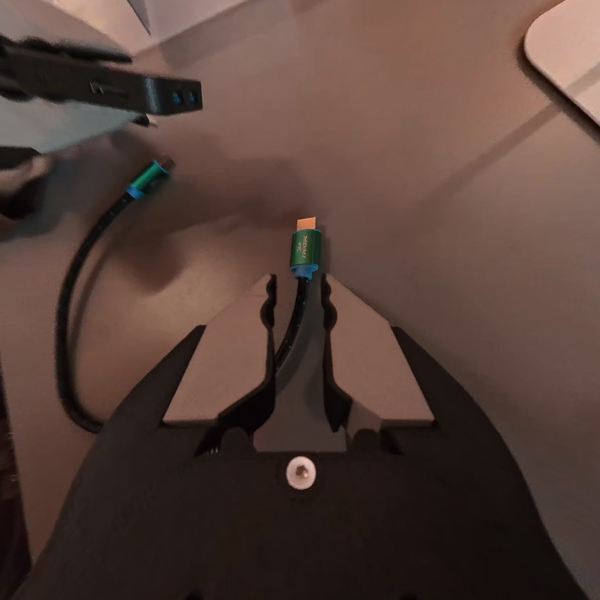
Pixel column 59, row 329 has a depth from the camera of 19.6 cm.
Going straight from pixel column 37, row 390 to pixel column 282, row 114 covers 28.9 cm.
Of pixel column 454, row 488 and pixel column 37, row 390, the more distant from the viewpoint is pixel column 37, row 390.
